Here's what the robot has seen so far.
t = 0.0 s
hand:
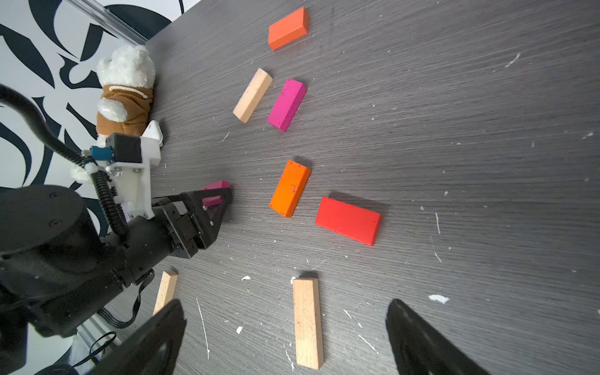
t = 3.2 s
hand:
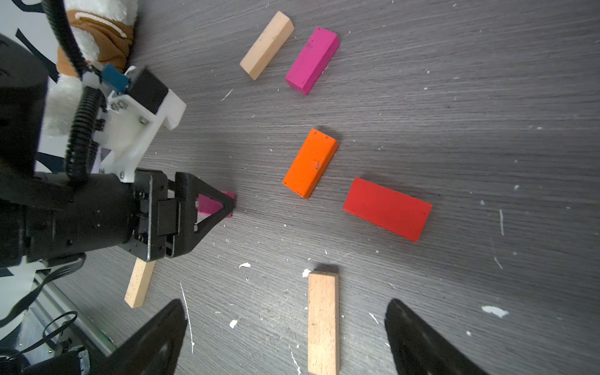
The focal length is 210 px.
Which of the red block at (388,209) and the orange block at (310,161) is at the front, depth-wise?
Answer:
the red block
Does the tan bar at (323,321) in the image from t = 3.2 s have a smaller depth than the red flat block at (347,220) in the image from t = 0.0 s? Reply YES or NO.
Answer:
YES
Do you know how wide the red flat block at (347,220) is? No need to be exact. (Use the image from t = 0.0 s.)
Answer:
3 centimeters
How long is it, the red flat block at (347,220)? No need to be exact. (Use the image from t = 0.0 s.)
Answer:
6 centimeters
